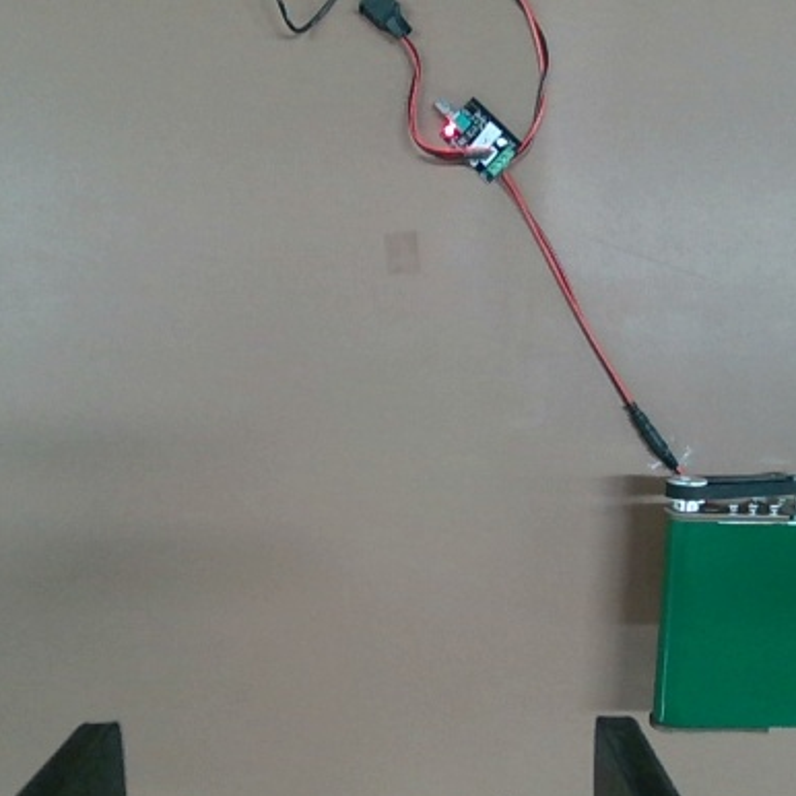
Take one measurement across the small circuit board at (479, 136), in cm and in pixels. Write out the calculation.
Real size ~ 6.3 cm
Edge pixels: (444, 101), (508, 166)
Apparent size = sqrt((508 - 444)**2 + (166 - 101)**2) = 91 px
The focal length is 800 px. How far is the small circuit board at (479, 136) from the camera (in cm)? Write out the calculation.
Distance from the camera = focal length * real size / apparent size = 800 * 6.3 / 91 = 55.4 cm
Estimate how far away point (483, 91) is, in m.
0.557
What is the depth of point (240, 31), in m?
0.545
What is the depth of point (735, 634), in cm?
55.3
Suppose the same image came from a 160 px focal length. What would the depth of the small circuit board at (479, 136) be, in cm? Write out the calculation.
Distance from the camera = focal length * real size / apparent size = 160 * 6.3 / 91 = 11.1 cm
